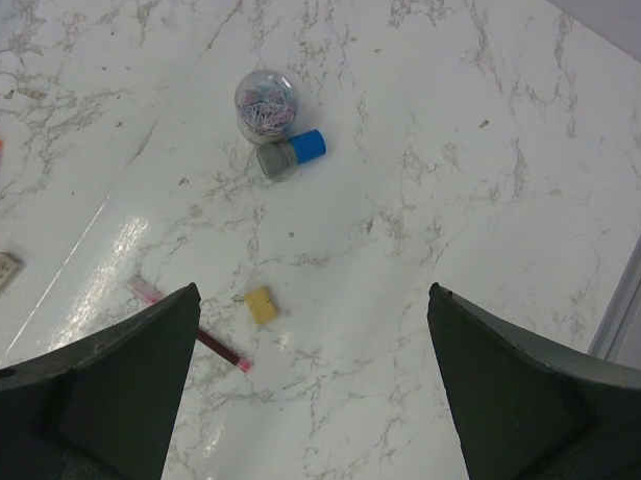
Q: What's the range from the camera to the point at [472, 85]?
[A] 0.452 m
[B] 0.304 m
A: A
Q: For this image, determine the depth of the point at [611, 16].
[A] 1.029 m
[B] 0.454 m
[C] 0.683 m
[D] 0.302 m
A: B
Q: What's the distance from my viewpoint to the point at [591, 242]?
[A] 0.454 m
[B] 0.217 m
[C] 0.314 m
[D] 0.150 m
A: A
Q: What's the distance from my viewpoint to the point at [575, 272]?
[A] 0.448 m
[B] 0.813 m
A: A
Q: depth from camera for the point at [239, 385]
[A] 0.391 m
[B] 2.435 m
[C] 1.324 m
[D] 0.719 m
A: A
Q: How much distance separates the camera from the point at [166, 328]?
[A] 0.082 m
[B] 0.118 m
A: B
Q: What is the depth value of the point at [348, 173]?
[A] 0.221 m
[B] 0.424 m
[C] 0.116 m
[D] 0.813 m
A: B
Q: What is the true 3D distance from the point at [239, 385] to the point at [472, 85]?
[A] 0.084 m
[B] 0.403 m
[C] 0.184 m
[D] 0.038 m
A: B
